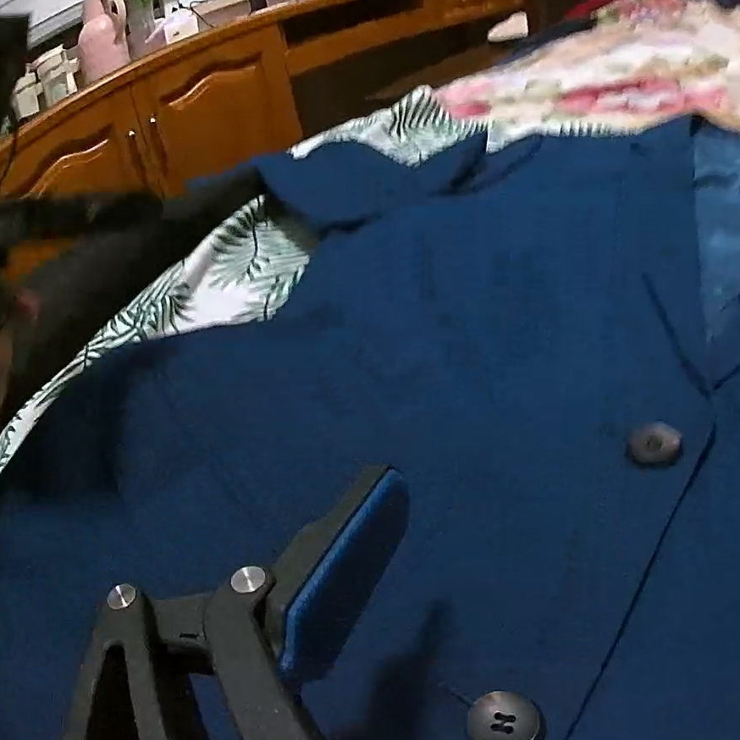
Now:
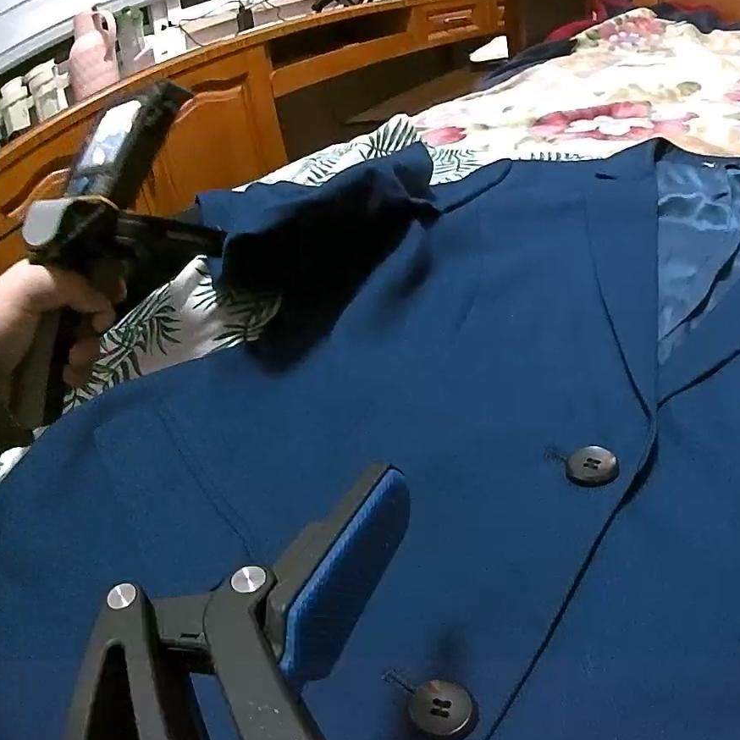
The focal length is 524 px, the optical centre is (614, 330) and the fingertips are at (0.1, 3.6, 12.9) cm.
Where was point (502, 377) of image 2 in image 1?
[549, 353]
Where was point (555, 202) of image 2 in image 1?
[589, 176]
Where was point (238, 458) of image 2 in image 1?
[256, 443]
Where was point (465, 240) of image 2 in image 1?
[494, 215]
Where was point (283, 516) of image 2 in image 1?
[309, 505]
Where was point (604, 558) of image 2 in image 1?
[675, 543]
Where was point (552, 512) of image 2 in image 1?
[615, 495]
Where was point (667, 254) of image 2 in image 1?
[708, 229]
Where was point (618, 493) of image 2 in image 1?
[685, 474]
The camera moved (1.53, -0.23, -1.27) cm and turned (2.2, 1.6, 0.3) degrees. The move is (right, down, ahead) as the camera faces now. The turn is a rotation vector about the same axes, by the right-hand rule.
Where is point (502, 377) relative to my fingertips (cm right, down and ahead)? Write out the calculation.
Same point in image 1: (549, 353)
Lens distortion: small
Without the rotation = (549, 353) rotated by (-2.2, -1.6, -0.3) degrees = (534, 374)
Parallax in x = 534 - 502 = 32 px
Pixels from centre = 534 - 614 = -80 px
Depth = (focal length × move right - pixels from centre × move ahead) / parallax = (524 × 1.53 - (-80) × (-1.27)) / 32 = (801.72 - 101.6) / 32 = 700.12 / 32 = 21.9 cm
Right of the camera = (x - centre x) × depth / focal length = (502 - 614) × 21.9 / 524 = -4.7 cm
Down from the camera = (y - centre y) × depth / focal length = (377 - 330) × 21.9 / 524 = 2.0 cm
Offset = (right, down, depth) - fingertips = (-4.7, 2.0, 21.9) - (0.1, 3.6, 12.9) = (-4.8, -1.6, 9.0) cm
Is that point where the fingertips would close? no
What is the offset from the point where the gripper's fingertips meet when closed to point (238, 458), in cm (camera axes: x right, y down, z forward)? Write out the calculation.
Same point in image 1: (256, 443)
Lens distortion: too large to triangulate
Estimated depth ≈ 17.0 cm
Right of the camera ≈ -15.5 cm
Down from the camera ≈ 5.3 cm
Offset = (right, down, depth) - fingertips = (-15.5, 5.3, 17.0) - (0.1, 3.6, 12.9) = (-15.6, 1.7, 4.1) cm
Is that point where the fingertips would close? no
